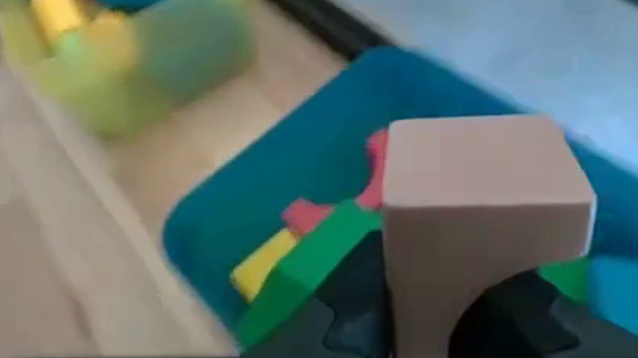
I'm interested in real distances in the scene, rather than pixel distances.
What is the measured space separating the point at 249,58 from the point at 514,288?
0.27m

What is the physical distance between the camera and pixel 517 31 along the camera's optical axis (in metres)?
1.50

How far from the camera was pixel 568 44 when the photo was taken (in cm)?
143.4

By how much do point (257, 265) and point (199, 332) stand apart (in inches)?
2.58

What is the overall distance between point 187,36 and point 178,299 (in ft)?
0.47

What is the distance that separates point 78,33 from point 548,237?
323 millimetres

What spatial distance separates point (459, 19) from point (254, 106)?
1451mm

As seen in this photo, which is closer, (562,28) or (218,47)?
(218,47)

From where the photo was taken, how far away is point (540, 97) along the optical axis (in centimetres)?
134.6

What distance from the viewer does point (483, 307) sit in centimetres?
7.8

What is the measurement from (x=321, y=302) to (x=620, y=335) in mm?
40

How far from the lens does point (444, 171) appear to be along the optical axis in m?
0.08

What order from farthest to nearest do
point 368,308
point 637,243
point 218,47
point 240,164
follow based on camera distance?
point 218,47 > point 240,164 > point 637,243 > point 368,308

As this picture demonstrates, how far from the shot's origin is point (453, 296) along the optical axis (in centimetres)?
8.0

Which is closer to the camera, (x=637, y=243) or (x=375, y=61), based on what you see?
(x=637, y=243)

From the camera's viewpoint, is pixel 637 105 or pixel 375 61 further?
pixel 637 105

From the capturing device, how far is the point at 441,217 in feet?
0.24

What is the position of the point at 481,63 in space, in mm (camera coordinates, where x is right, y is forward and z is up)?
(485, 1459, 345)

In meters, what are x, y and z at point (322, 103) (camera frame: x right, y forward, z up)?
(0.002, 0.210, 0.031)

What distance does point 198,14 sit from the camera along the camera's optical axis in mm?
284

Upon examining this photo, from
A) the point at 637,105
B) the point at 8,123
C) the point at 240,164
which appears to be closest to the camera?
the point at 240,164

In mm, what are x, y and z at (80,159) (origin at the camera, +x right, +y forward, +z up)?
(-139, 309, 11)

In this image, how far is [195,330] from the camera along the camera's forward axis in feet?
0.76
